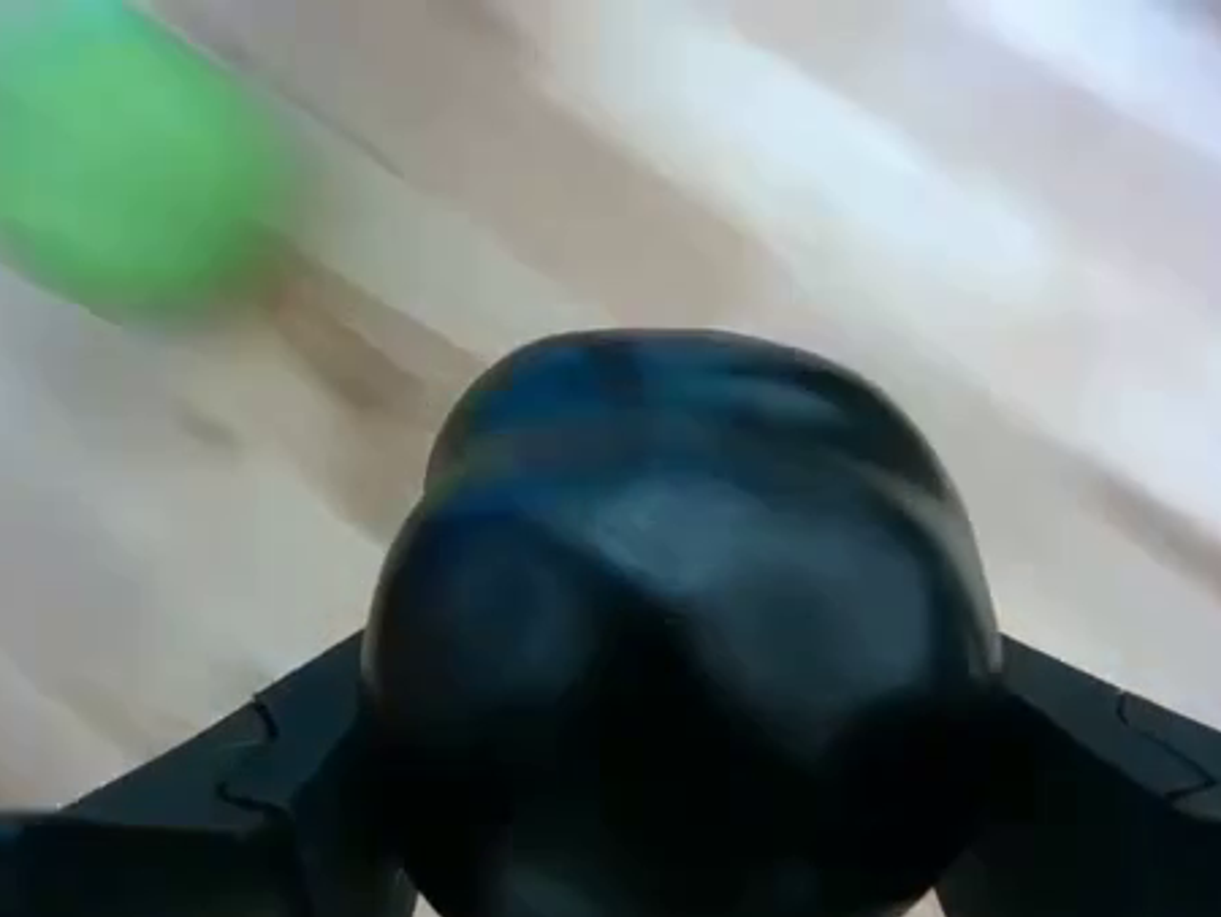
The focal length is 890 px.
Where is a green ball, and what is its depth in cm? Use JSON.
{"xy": [107, 147], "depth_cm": 19.6}
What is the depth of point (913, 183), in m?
0.242
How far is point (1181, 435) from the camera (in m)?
0.226
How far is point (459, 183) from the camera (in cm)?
25.6
